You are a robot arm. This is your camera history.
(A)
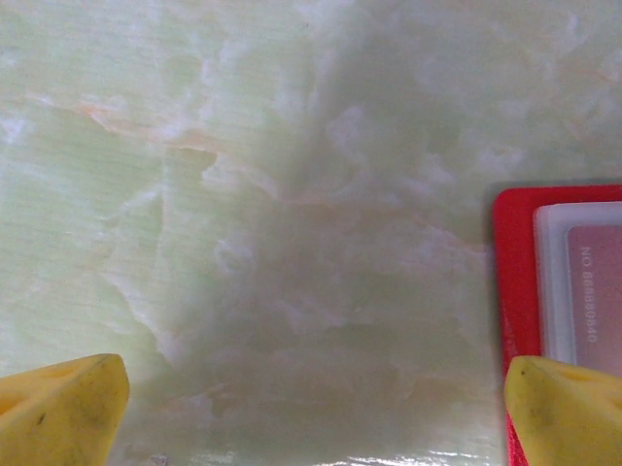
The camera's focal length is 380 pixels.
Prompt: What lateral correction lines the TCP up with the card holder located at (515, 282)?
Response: Right by 6.0 centimetres

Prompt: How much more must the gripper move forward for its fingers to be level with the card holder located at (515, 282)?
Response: 2.5 centimetres

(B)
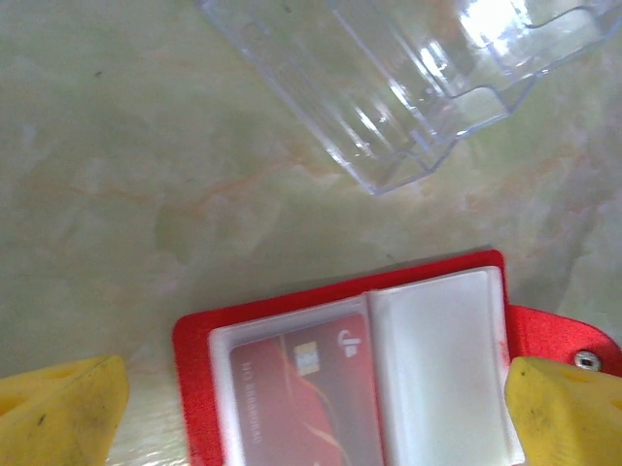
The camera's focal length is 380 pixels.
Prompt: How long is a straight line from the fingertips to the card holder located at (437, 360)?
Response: 9.3 centimetres

